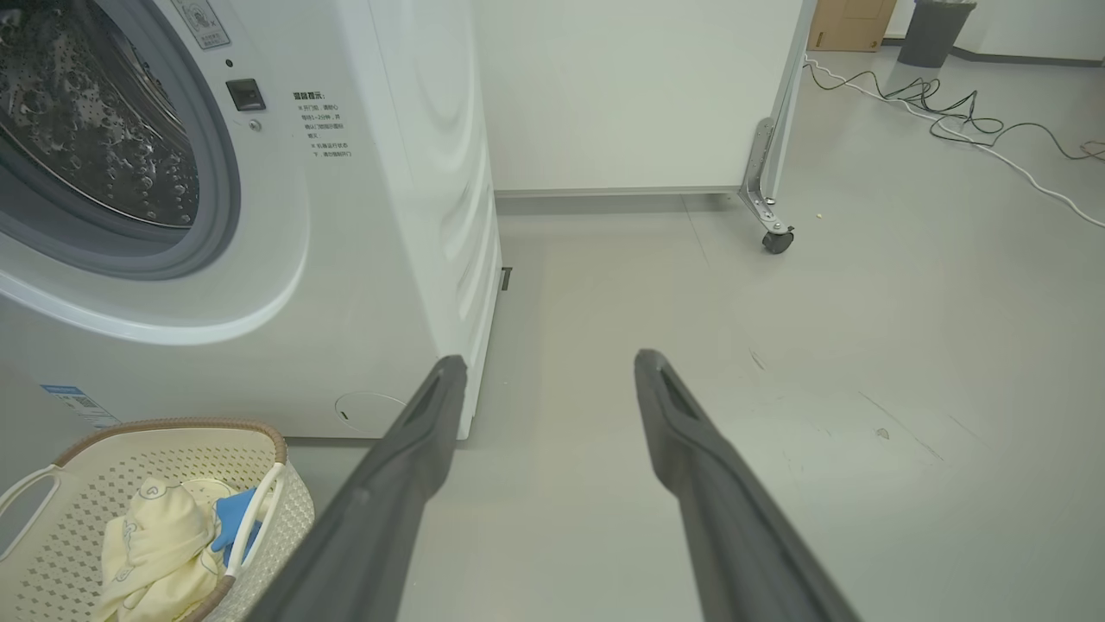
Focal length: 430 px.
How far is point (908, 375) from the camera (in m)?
0.673
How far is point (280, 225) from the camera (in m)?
0.379
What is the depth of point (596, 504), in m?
0.545
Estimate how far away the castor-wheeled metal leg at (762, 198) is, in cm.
99.2
